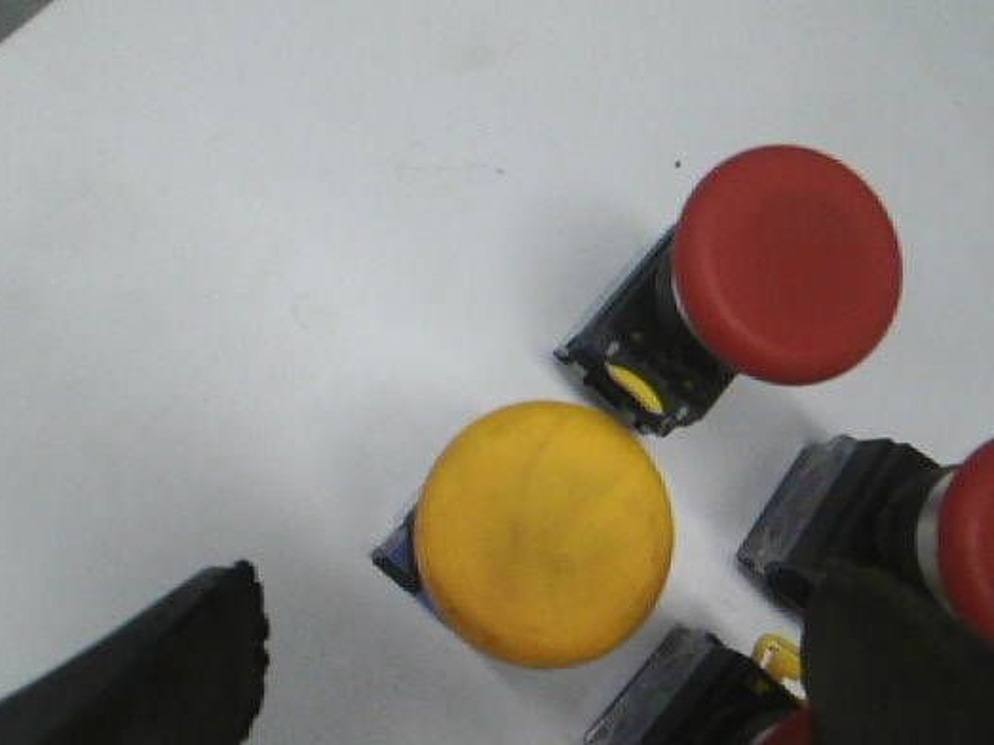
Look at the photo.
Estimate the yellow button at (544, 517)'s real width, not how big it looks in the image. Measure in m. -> 0.038
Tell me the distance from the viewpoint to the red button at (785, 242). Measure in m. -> 0.147
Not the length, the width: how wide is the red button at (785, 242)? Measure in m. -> 0.037
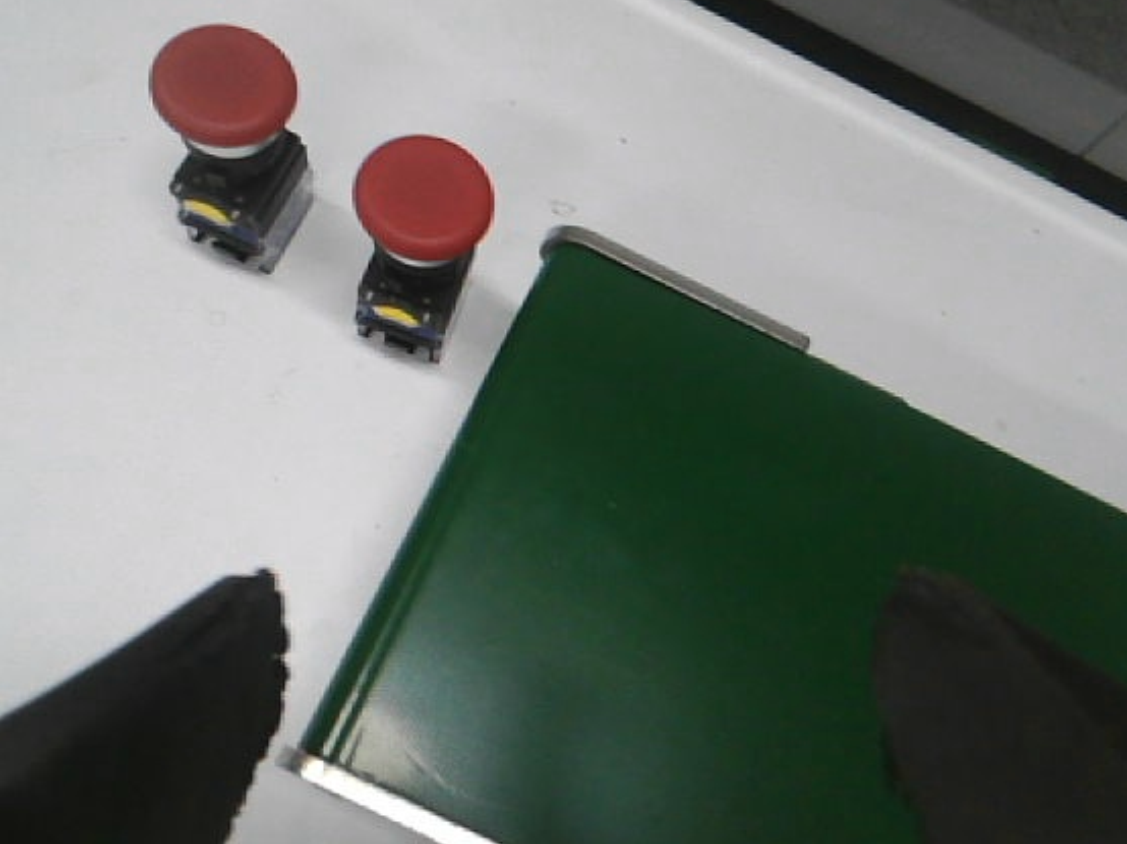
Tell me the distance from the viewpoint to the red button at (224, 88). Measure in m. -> 0.273
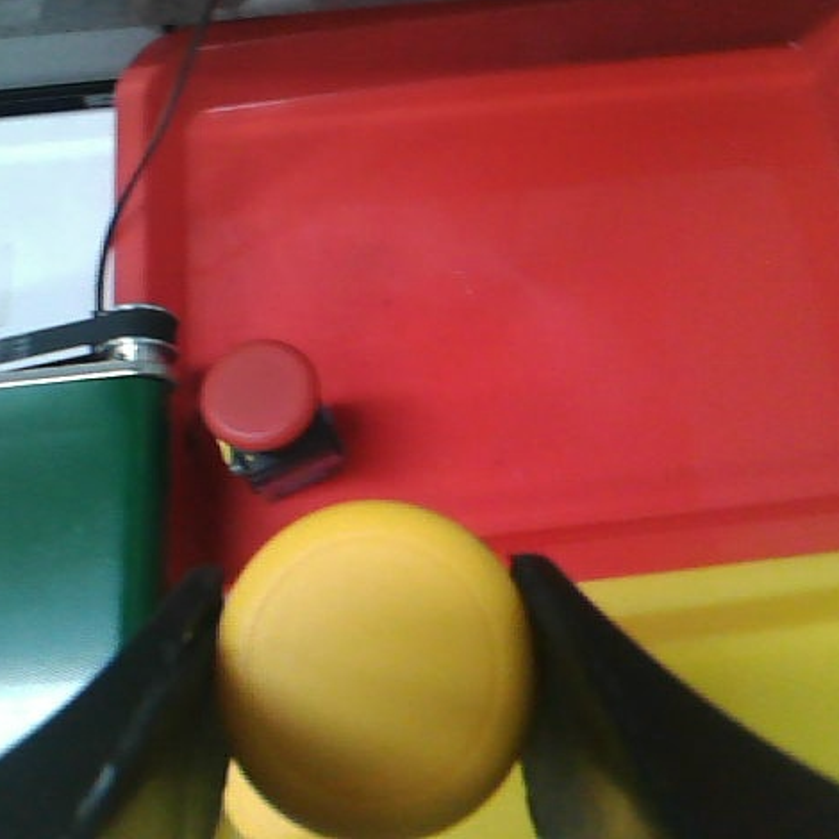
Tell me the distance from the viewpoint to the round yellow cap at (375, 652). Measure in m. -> 0.098
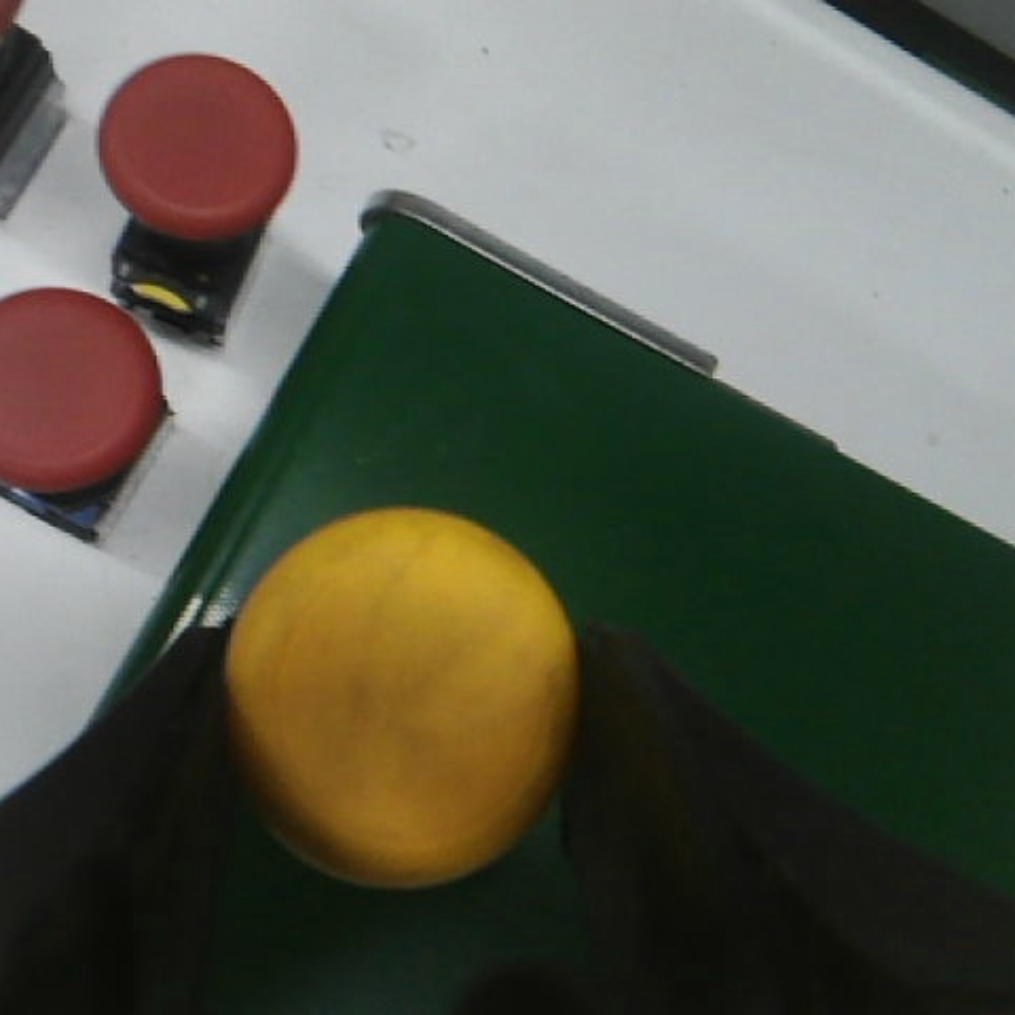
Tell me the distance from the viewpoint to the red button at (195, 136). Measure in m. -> 0.202
